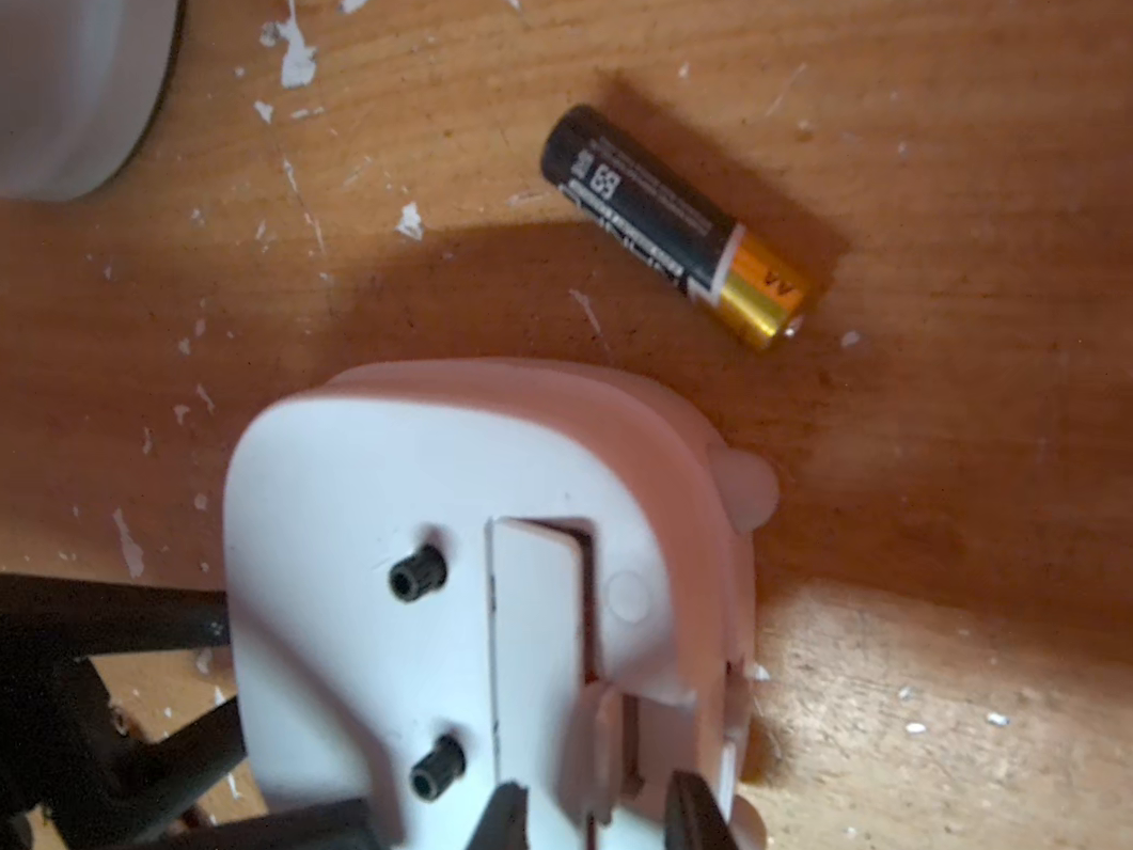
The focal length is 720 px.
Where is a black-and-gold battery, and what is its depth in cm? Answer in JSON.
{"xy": [677, 232], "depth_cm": 11.1}
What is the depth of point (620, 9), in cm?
12.3
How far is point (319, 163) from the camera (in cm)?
15.7
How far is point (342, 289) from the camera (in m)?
0.16
